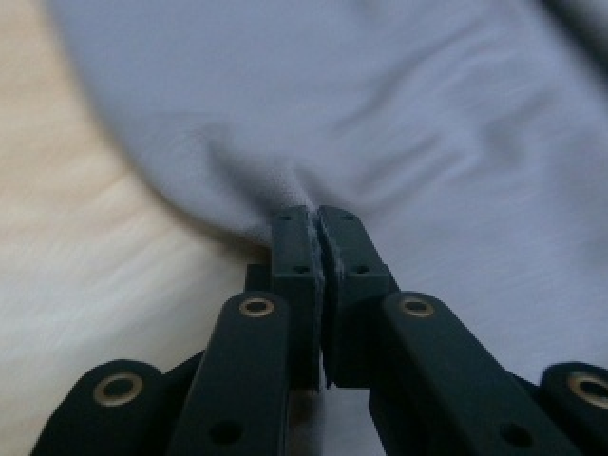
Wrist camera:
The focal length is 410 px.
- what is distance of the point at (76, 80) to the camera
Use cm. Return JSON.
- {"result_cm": 15.6}
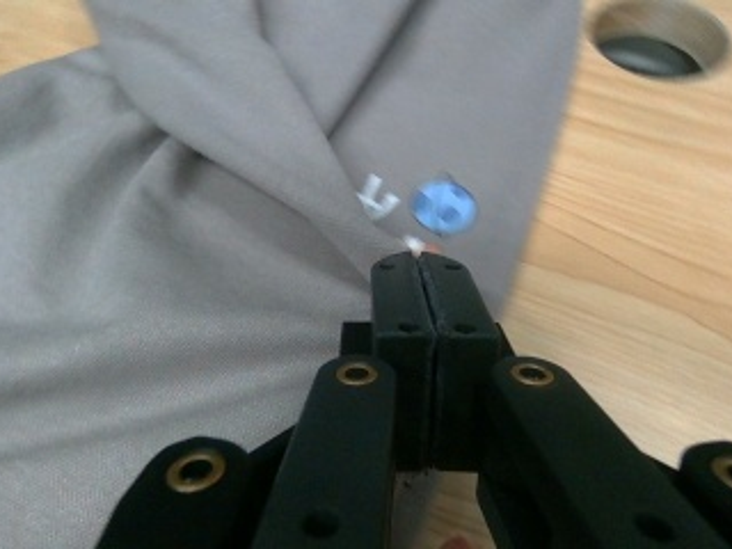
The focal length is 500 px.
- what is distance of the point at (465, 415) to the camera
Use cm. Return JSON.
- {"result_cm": 7.9}
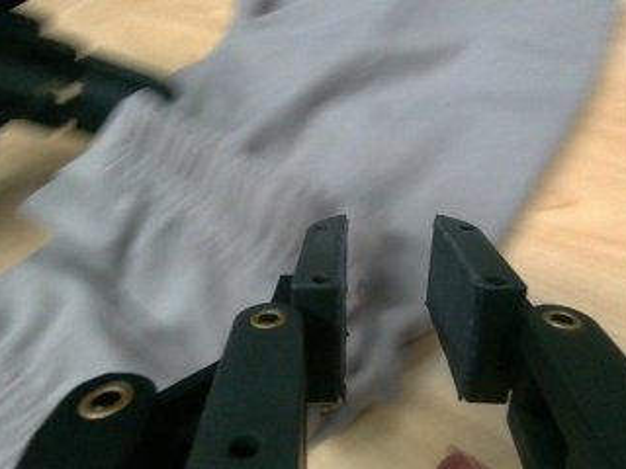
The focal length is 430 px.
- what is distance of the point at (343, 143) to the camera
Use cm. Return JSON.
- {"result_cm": 21.0}
